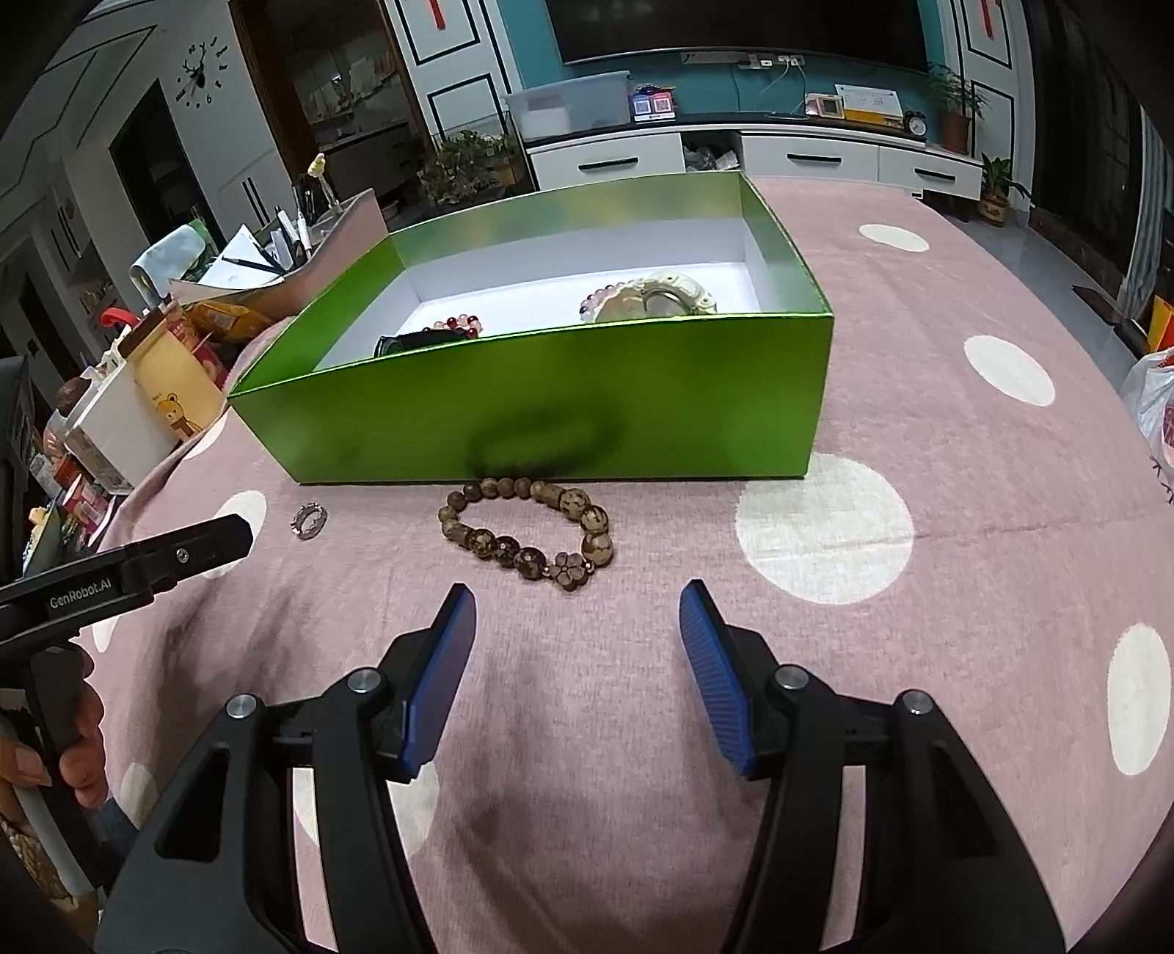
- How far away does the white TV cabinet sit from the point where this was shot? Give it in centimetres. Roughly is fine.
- ~125 cm
